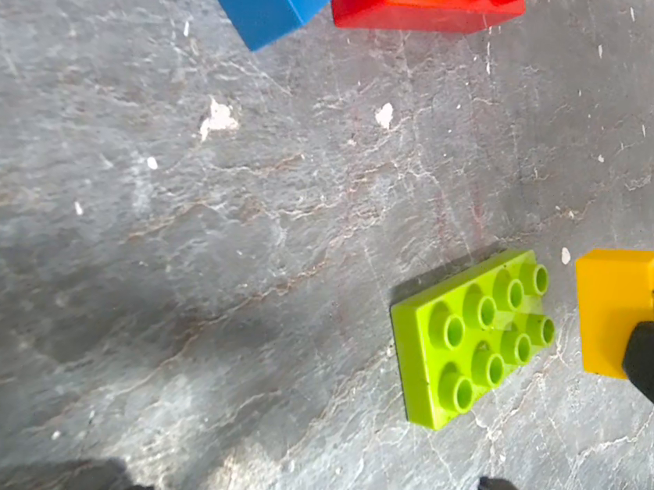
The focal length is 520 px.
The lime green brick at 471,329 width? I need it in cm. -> approx. 3.2 cm
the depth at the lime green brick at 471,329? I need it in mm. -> approx. 145 mm
